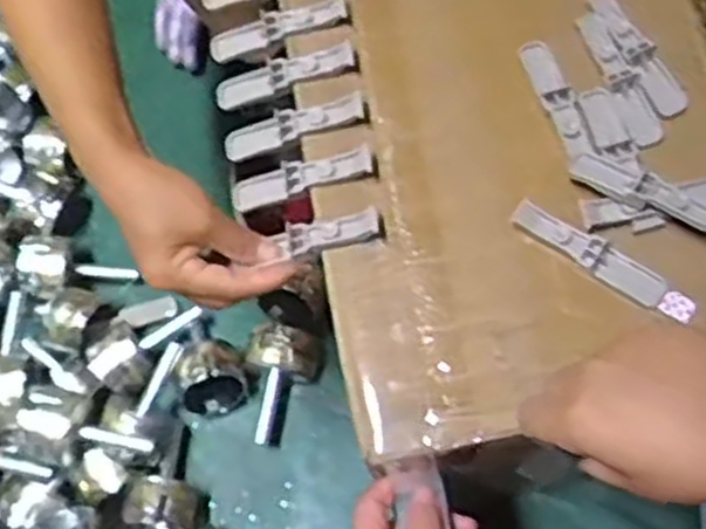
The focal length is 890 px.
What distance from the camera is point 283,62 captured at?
1.981 feet

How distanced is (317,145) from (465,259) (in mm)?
124

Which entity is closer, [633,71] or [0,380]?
[633,71]

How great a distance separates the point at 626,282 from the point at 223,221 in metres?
0.248

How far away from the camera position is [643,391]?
382 millimetres

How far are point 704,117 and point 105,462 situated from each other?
556 millimetres

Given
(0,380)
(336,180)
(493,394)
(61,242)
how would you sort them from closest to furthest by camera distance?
(493,394) → (336,180) → (0,380) → (61,242)

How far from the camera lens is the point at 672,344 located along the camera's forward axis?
1.277ft

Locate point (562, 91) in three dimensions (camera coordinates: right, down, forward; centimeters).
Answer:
(13.6, -11.2, 57.1)

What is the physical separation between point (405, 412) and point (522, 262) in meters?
0.118

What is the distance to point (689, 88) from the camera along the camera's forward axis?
0.581 metres

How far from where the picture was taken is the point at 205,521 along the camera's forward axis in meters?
0.800

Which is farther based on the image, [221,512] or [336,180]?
[221,512]

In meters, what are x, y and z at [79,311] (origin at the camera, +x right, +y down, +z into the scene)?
(-0.251, 0.043, 0.823)

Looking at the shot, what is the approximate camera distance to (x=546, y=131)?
568 mm

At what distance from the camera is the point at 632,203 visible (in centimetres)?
53.0

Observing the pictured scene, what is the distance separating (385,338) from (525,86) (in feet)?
0.639

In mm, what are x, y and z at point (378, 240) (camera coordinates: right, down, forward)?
(16, -15, 552)

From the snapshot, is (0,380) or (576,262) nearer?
(576,262)

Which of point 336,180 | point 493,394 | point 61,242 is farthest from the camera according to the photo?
point 61,242

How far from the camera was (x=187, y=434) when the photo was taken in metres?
0.834

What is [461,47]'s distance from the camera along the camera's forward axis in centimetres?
61.4

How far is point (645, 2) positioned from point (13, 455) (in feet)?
2.029
